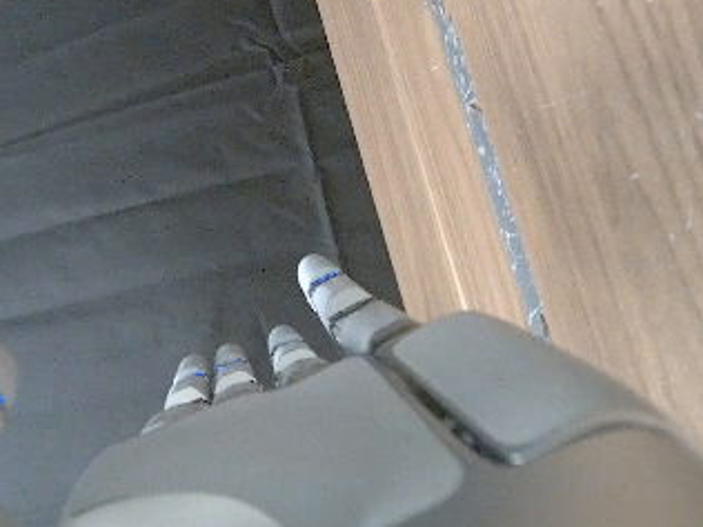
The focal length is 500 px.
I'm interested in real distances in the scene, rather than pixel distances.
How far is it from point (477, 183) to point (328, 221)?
0.277 meters

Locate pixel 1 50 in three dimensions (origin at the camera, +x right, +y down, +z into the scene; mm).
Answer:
(-414, -238, 515)

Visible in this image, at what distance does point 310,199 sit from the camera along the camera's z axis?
57.5cm

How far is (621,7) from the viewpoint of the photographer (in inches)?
7.49

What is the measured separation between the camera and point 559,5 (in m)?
0.216

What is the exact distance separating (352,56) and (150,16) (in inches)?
10.32

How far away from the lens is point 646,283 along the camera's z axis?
0.218m

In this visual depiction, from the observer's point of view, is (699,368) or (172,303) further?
(172,303)

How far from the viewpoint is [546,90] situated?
0.238 metres

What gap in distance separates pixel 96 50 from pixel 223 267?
0.929ft

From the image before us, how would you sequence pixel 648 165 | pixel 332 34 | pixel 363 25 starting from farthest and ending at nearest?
pixel 332 34 → pixel 363 25 → pixel 648 165

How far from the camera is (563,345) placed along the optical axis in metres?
0.281

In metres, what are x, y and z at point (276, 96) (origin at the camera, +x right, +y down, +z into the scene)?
(-0.089, -0.177, 0.575)

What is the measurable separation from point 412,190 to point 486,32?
169 mm

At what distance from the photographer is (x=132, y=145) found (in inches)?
21.25

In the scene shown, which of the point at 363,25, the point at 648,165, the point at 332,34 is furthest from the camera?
the point at 332,34

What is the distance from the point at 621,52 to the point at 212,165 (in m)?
0.439

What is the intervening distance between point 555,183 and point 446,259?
15.3cm

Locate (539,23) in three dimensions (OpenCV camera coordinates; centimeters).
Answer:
(7.1, -8.9, 22.9)

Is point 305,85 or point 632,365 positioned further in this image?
point 305,85

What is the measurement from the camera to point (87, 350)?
0.515m

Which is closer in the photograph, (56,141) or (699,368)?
(699,368)

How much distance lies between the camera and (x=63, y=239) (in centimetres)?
51.8
